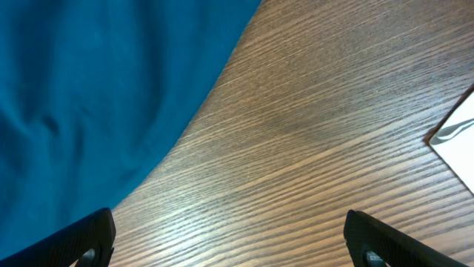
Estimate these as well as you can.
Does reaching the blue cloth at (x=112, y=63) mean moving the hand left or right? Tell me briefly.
For the blue cloth at (x=112, y=63), it's left.
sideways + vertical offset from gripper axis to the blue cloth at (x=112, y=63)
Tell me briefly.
It's 3.4 inches to the left and 1.8 inches up.
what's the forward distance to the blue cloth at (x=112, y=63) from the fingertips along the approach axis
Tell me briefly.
Approx. 4.0 inches.
